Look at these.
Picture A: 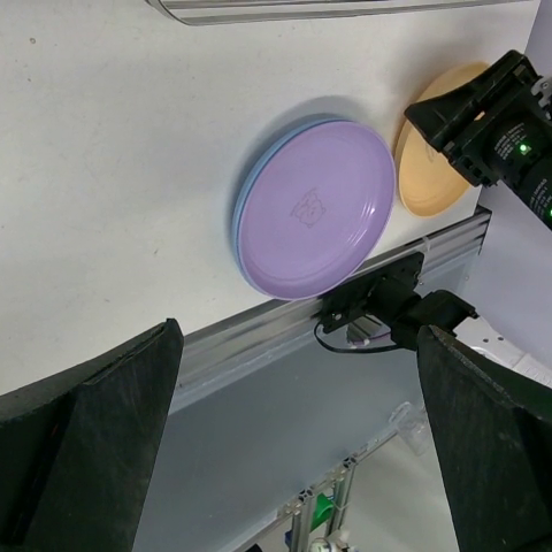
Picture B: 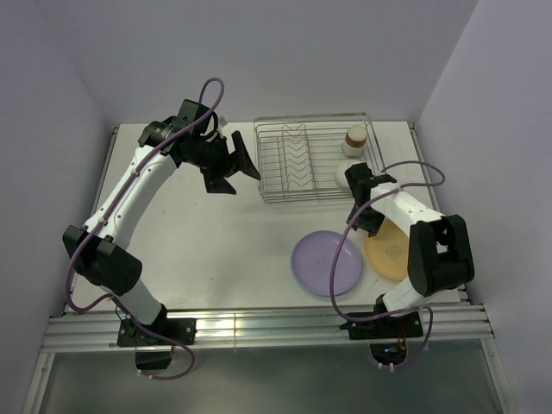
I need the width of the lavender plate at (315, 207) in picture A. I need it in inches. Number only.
8.0

